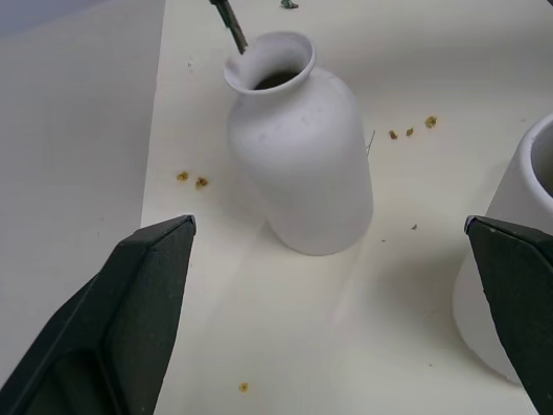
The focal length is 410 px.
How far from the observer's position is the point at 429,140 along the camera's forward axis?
31.3 centimetres

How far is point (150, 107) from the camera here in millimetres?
443

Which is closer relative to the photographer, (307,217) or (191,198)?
(307,217)

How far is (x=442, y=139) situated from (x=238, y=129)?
0.584ft

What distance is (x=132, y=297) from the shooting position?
6.8 centimetres

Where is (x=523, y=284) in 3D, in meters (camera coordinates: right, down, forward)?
(0.048, 0.015, 0.078)

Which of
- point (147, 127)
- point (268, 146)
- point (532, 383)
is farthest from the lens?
point (147, 127)

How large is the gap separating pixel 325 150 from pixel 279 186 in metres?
0.031

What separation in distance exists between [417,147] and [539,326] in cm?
25.6

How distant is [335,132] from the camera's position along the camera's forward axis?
20.8 cm

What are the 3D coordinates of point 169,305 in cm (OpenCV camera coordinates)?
(-2.1, 2.0, 8.4)

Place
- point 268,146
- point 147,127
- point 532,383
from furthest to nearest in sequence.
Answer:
point 147,127, point 268,146, point 532,383

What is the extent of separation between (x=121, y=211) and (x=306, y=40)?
246mm

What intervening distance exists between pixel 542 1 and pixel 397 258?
29.1cm

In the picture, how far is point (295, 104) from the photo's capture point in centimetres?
19.5

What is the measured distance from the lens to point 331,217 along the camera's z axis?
247 mm

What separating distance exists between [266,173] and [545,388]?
159 millimetres

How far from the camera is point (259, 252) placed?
0.304 meters

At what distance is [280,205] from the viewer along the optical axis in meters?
0.235

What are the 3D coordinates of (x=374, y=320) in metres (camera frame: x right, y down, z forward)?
(0.061, 0.070, 0.254)

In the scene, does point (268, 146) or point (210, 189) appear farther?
point (210, 189)

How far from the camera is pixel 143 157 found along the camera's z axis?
40.1cm
